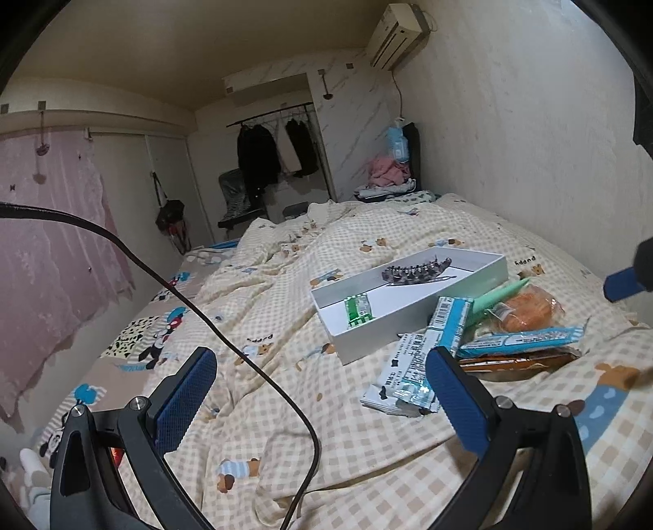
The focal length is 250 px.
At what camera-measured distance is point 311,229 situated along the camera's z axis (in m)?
1.165

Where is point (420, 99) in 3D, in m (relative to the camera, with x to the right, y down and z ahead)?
(0.663, -1.174, 1.234)

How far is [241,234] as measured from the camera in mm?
2527

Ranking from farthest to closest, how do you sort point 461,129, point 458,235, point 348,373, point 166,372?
point 461,129 > point 458,235 > point 166,372 > point 348,373

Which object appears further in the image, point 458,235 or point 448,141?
point 448,141

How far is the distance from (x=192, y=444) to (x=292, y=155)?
2322 millimetres

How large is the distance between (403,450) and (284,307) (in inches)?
16.18

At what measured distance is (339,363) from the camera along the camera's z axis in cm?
27.1

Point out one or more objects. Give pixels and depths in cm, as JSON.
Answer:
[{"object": "white box", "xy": [407, 293], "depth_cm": 38.8}, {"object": "snack packets", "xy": [445, 338], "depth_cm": 20.4}]

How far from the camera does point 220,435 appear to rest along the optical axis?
0.280 meters

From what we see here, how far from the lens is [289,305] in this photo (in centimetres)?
51.5

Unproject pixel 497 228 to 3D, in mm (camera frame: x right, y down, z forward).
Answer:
(519, -146, 589)

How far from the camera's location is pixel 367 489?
0.123 meters

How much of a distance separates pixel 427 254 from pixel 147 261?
190.9 centimetres

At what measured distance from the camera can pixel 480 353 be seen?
6.89 inches

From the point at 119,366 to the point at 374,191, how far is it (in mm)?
1706

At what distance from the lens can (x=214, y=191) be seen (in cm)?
262.3

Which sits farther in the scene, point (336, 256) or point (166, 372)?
point (336, 256)
